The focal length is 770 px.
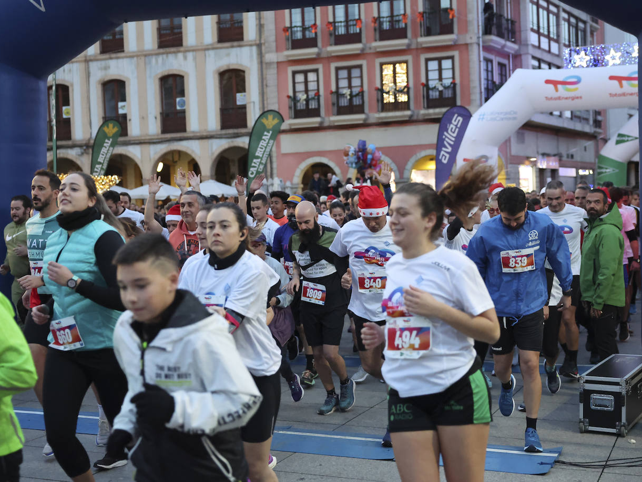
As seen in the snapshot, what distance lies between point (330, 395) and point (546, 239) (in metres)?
2.50

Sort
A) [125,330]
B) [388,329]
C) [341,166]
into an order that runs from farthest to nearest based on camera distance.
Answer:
[341,166], [388,329], [125,330]

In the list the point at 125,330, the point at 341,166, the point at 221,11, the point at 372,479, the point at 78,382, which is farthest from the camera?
the point at 341,166

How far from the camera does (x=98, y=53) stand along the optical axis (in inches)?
1324

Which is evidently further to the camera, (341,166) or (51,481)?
(341,166)

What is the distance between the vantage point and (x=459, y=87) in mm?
31338

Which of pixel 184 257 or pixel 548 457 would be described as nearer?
pixel 548 457

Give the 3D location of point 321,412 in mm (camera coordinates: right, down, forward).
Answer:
(5, 1597, 7121)

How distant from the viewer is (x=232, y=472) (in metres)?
2.87

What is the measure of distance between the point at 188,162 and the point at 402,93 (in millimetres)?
10232

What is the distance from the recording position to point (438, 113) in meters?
31.3

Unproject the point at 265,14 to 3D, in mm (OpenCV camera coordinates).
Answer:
(-2307, -9437, 31980)

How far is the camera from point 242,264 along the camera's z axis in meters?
4.09

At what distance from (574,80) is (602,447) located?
1460 centimetres

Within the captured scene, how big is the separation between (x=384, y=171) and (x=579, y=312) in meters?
3.88

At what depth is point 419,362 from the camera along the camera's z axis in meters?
3.42

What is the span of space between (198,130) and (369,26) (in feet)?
27.8

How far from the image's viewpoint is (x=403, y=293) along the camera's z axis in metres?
3.40

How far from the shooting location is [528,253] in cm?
604

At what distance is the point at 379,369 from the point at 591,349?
14.7 ft

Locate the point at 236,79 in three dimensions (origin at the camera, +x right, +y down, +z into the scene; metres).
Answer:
(-3.64, -6.92, 32.87)

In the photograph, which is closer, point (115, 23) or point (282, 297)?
point (282, 297)

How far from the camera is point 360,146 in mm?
23408
